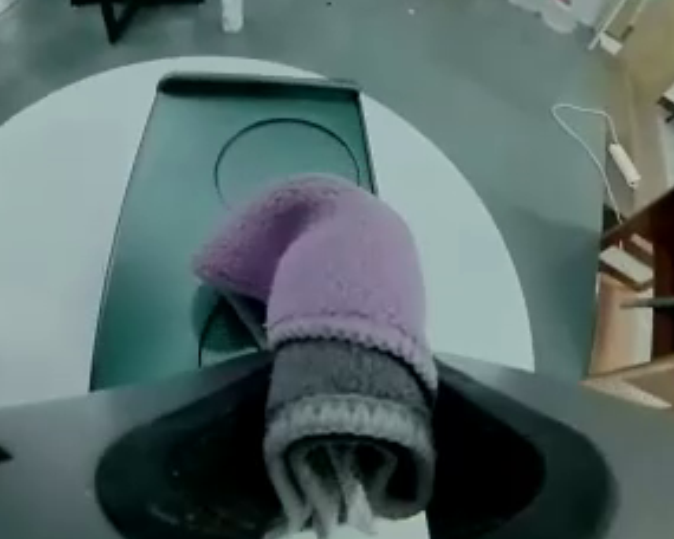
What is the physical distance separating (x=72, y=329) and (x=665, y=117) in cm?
363.7

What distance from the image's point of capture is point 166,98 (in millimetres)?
200

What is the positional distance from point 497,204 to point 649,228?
1.840 ft

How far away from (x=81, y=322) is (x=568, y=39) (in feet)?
9.060

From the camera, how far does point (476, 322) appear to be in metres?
0.257

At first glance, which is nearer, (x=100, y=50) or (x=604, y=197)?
(x=100, y=50)

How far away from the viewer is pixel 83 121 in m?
0.265

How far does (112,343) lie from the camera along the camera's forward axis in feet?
0.487

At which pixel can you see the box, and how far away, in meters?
[214, 190], 0.184 meters

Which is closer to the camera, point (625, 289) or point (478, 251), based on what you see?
point (478, 251)

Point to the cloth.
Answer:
(322, 322)

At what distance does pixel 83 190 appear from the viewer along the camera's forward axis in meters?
0.246

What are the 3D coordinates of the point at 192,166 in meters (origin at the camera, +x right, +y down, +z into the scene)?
(-0.081, -0.054, 0.187)

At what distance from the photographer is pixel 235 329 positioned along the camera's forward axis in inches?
6.39

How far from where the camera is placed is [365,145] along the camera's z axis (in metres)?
0.211

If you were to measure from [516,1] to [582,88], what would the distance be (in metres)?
0.895

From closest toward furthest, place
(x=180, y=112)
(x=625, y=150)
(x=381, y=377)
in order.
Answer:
(x=381, y=377), (x=180, y=112), (x=625, y=150)

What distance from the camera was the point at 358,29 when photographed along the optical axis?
1.392 meters

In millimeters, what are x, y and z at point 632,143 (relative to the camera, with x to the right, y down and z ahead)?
(1686, -627, 1577)
